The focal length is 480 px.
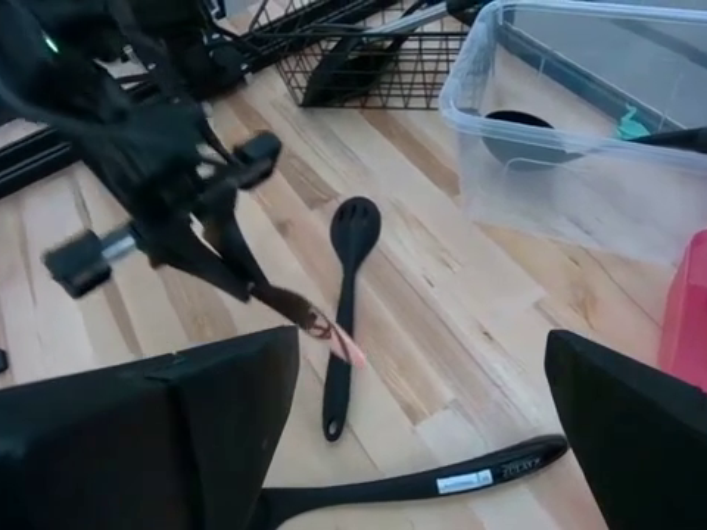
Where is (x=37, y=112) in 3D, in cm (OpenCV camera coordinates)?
(-18.3, -8.8, 28.6)

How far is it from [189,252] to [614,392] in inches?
12.01

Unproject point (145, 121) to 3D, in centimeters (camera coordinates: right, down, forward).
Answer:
(-12.6, -8.7, 29.6)

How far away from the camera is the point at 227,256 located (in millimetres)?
352

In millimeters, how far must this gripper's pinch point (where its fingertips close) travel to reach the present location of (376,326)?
350

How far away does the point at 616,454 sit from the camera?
0.256 ft

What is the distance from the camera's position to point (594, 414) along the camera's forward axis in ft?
0.276

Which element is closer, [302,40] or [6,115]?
[6,115]

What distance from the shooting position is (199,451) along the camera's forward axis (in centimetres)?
6.3

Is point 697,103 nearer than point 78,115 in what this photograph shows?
No

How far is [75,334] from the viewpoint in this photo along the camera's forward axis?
0.514m

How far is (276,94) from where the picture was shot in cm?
68.4

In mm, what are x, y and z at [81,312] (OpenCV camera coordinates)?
(-292, 52, 528)

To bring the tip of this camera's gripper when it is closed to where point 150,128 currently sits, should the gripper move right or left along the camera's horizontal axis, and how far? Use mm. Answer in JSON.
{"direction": "left", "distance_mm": 139}

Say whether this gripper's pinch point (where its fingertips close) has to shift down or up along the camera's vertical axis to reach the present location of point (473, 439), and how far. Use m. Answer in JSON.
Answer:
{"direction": "down", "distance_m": 0.123}

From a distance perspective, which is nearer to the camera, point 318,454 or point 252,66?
point 318,454

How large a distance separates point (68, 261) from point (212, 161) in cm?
11.3

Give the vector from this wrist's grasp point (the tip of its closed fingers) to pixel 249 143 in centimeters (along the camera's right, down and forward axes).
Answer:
(-9.4, -11.1, 25.9)

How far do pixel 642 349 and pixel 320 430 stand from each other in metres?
0.287

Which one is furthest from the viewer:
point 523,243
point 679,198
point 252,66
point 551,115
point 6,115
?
point 252,66

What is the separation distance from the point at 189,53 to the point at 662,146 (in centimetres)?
58.3

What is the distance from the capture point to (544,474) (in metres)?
0.360

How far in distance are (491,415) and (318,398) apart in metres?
0.150

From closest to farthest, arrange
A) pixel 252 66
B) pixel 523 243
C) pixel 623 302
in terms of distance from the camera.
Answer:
pixel 623 302, pixel 523 243, pixel 252 66

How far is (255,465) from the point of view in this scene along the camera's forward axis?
3.25 inches

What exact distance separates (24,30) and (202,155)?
4.51 inches

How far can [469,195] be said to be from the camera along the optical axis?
471mm
